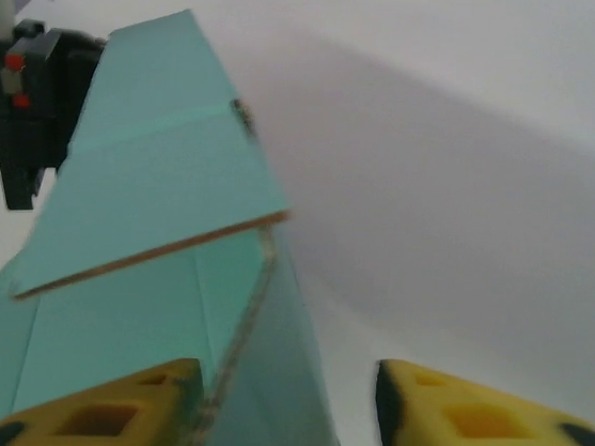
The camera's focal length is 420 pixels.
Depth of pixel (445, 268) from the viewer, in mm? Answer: The camera is 248 mm from pixel (445, 268).
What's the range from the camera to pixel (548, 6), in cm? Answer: Close to 30 cm.
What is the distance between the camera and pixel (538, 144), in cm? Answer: I'd say 26 cm.
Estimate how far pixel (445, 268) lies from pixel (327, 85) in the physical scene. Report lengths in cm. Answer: They're about 17 cm apart.
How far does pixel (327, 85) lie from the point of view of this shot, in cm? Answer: 33 cm or so.
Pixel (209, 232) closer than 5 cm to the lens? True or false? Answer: False
